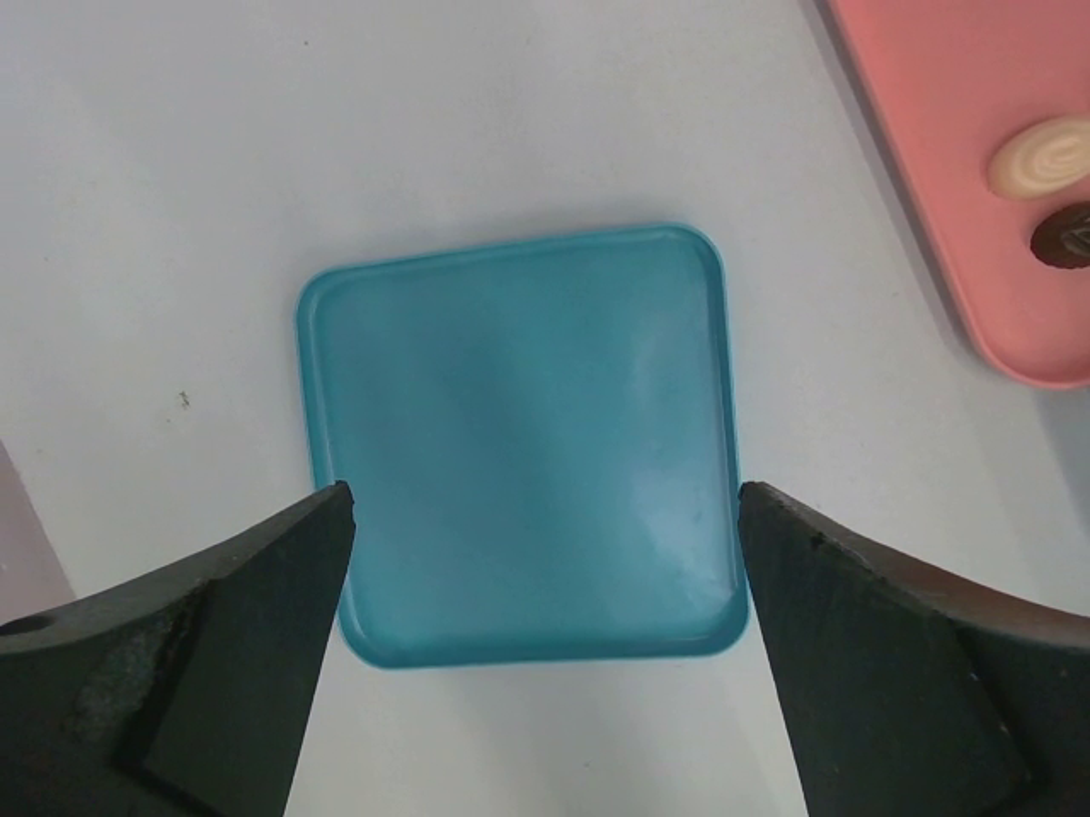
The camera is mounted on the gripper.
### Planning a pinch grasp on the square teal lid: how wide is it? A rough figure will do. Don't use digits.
Nineteen centimetres

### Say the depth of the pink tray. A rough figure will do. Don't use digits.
Twenty-five centimetres

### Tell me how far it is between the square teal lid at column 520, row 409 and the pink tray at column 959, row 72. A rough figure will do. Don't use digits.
Twenty-two centimetres

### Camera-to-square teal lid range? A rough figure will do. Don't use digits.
Twenty-nine centimetres

